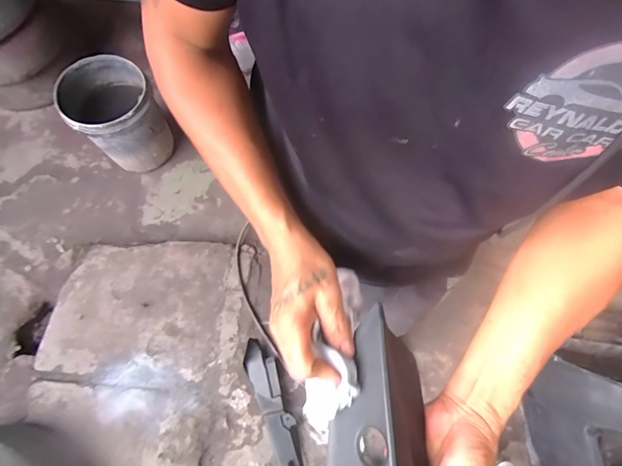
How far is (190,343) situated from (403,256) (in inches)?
43.36

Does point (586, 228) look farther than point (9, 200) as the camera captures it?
No

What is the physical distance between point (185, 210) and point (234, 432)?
842 millimetres

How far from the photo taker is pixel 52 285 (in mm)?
1417

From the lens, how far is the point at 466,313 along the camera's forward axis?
132.7cm

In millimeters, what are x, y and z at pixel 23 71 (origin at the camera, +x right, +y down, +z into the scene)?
(-1105, -625, 1390)

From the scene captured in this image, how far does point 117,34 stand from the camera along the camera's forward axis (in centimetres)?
160.3

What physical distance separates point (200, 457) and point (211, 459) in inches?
1.43

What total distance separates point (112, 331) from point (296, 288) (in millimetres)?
1222

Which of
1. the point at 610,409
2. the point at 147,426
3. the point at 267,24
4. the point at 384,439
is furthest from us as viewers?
the point at 147,426

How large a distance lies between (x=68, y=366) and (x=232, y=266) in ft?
2.091

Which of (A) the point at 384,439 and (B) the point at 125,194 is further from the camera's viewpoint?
(B) the point at 125,194

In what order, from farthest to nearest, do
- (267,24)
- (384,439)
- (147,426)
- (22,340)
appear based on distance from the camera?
(22,340) > (147,426) > (384,439) > (267,24)

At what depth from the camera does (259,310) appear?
131.0 cm

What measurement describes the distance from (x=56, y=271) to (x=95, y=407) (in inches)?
21.59

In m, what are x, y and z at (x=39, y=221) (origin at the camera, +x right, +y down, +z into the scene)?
(-1.065, -0.044, 1.422)

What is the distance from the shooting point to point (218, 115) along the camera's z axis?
349 mm

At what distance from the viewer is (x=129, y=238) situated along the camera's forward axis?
1427mm

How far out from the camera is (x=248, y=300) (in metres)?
1.310

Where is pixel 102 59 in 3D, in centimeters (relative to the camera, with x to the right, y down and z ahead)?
(-71.8, -60.1, 123.7)

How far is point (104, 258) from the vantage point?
1.346 meters

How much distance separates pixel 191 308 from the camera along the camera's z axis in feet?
4.255
